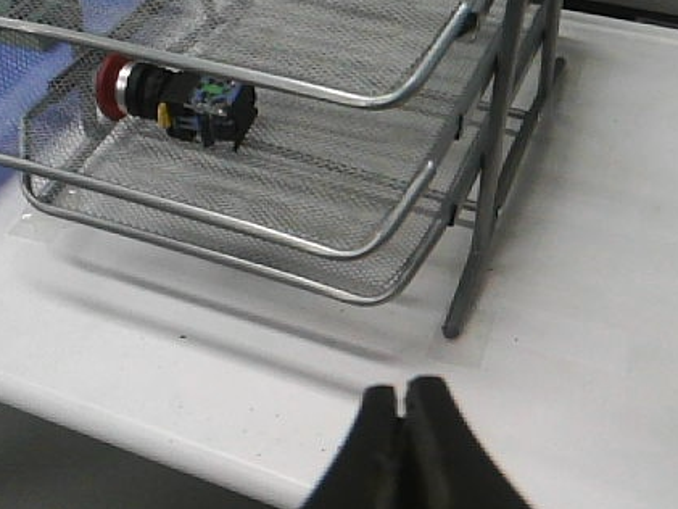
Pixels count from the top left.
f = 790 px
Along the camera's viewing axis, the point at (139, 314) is 0.469 m out.
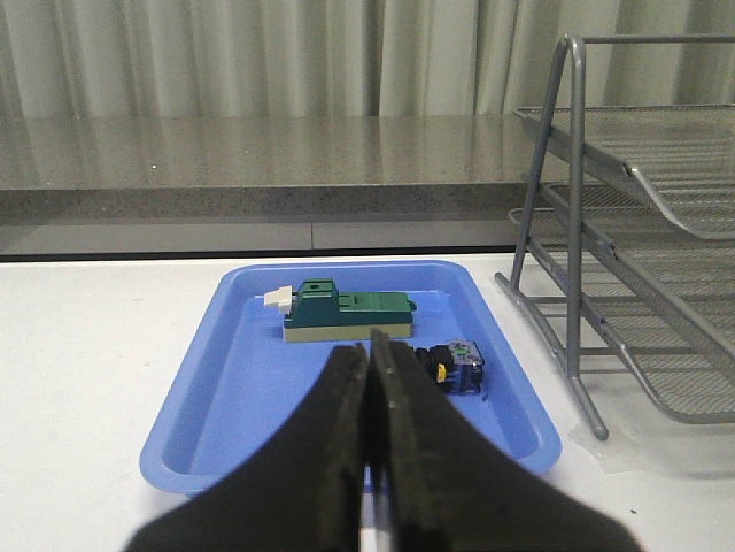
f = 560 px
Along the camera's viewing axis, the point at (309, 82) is 1.269 m out.
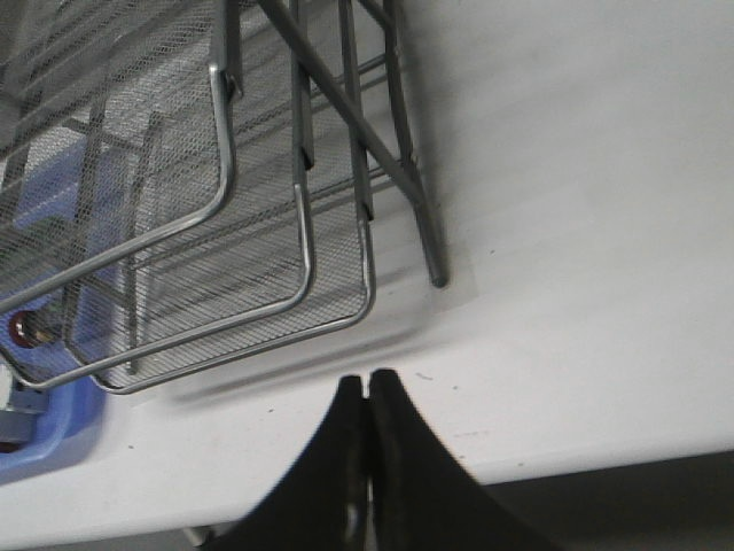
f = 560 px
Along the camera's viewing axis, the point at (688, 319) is 0.278 m out.
